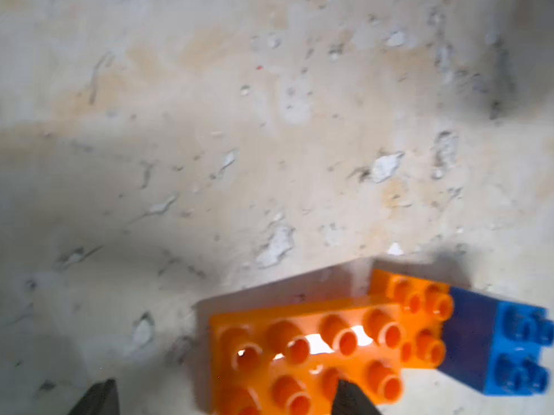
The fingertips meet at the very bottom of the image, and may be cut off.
Work out how far left or right the blue brick at (497, 334) is from the claw. In centimetres, please.
Answer: 8.7 to the right
Measured only along the gripper's pointing direction, how far away from the fingertips is the blue brick at (497, 334) (centimetres)? Just the number.
Answer: 2.7
